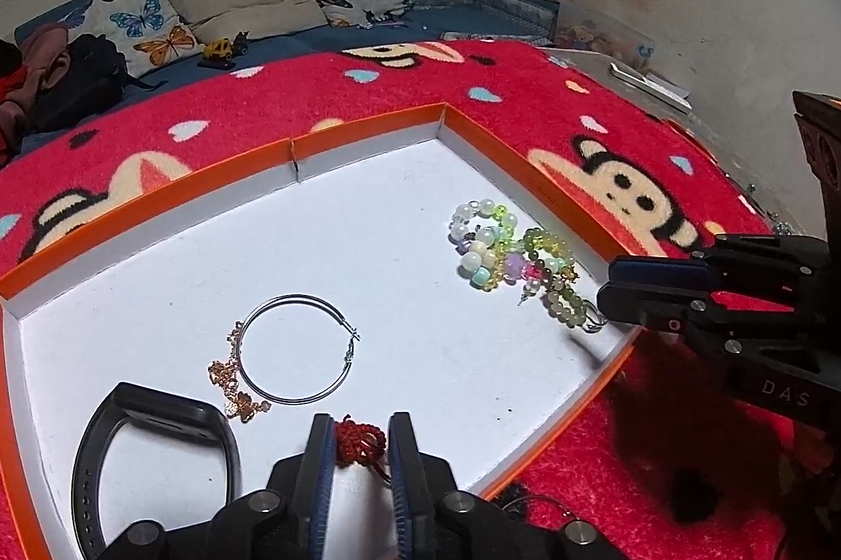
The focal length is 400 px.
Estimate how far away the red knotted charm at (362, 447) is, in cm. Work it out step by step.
Physical span ≈ 1.6 cm
Endpoints: (357, 464), (371, 425)
Span in pixels = sqrt((371 - 357)^2 + (464 - 425)^2) = 41 px
Depth = focal length * physical span / span in pixels = 400 * 1.6 / 41 = 15.6 cm
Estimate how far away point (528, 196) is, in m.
0.223
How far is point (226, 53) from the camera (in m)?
1.065
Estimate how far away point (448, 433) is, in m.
0.153
